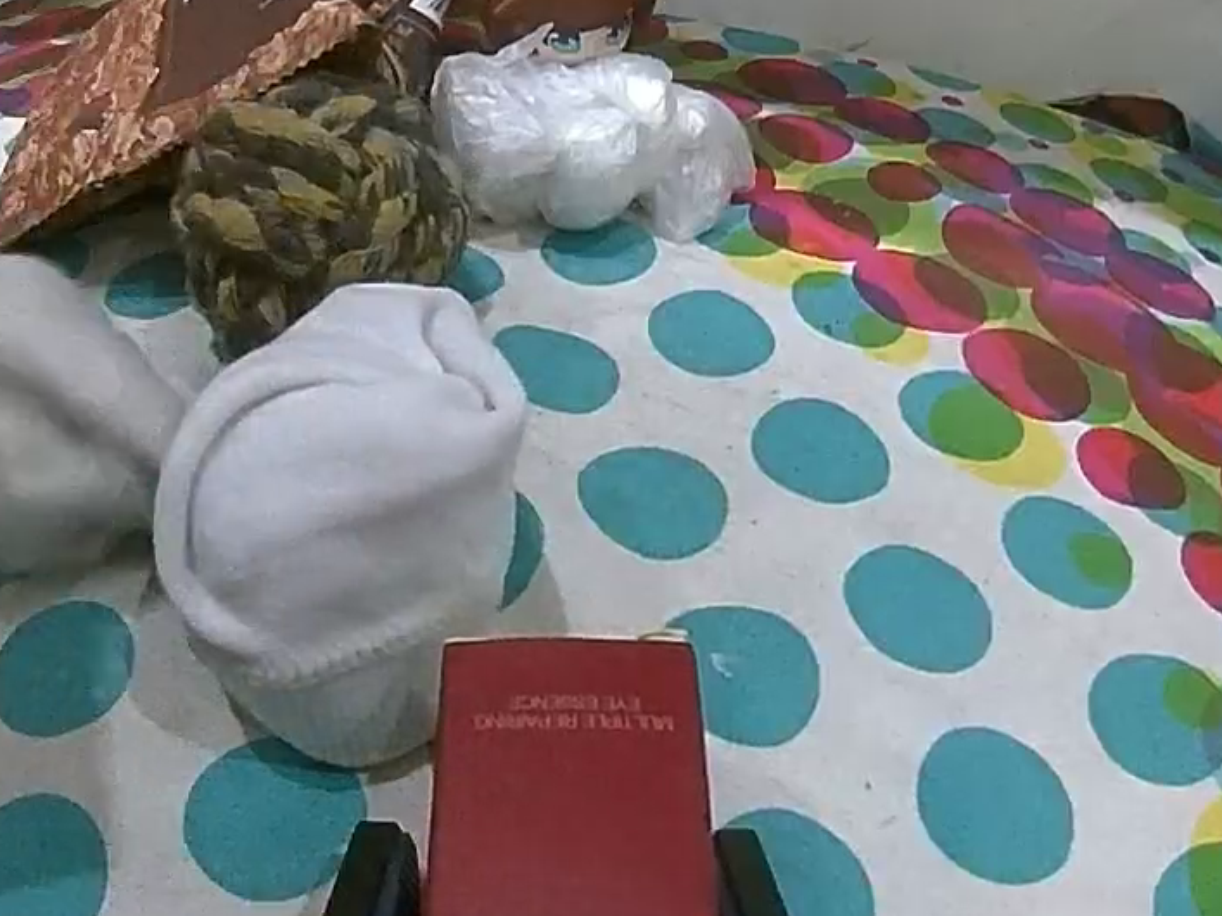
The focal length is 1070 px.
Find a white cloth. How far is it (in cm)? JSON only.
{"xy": [339, 484], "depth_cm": 11.6}
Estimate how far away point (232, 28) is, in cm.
19.4
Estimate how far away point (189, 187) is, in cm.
16.5
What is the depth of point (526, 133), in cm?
20.1
